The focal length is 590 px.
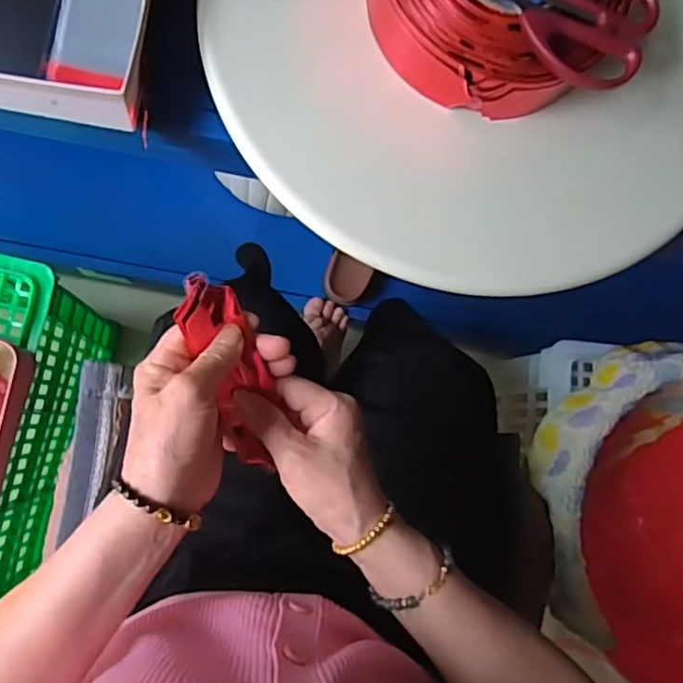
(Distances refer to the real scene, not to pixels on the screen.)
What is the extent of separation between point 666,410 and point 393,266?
1.432ft

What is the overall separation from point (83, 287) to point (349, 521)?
0.745m

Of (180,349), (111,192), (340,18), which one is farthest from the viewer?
(111,192)

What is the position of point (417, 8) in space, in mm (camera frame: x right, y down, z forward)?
(47, -217, 396)

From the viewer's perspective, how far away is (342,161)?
1.402 ft

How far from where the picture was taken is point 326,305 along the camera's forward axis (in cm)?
93.9

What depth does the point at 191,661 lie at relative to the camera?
0.967 ft

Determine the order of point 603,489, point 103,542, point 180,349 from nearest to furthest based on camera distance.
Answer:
point 103,542 < point 180,349 < point 603,489

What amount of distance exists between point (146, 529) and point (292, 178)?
248 millimetres

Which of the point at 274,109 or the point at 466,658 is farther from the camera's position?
the point at 274,109

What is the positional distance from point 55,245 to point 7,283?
10.77 inches

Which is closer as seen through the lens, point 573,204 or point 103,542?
point 103,542

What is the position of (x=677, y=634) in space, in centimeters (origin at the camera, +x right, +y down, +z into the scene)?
(32.1, 28.5, 62.1)

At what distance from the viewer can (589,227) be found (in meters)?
0.449

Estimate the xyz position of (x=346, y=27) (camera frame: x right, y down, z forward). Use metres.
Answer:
(0.001, -0.229, 0.436)

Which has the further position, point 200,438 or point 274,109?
point 274,109

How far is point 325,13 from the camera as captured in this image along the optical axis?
43.4cm

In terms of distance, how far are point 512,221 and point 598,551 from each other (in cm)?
41.3

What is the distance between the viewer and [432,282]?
16.57 inches

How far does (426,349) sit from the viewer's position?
62.6 centimetres

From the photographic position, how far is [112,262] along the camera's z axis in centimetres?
89.2

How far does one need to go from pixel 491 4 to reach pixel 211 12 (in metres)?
0.189

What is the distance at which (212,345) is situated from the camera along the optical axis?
1.126 feet
